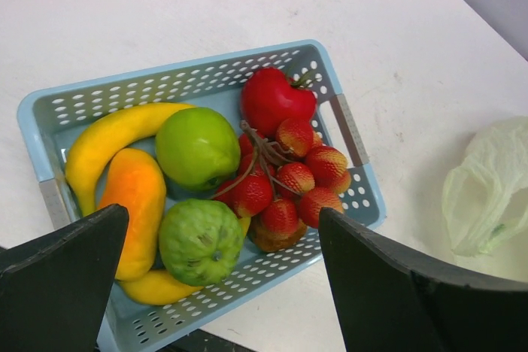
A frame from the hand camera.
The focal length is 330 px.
Prompt: If the orange mango-like fruit at (135, 198) rolls and bumps the red apple, does the red apple get pushed left or right as the camera sees it?
Response: Right

Prompt: Which of the orange mango-like fruit at (135, 198) or the red apple sits with a smaller gap to the image's lower border?
Response: The orange mango-like fruit

Prompt: Reading the photo right to left like a line of Arabic text, do you come to the orange mango-like fruit at (135, 198) after or before the photo's centre?
Response: After

Prompt: Relative to the red apple, does the gripper go toward or away from it when sliding slightly left in the camera's view?
Response: Away from

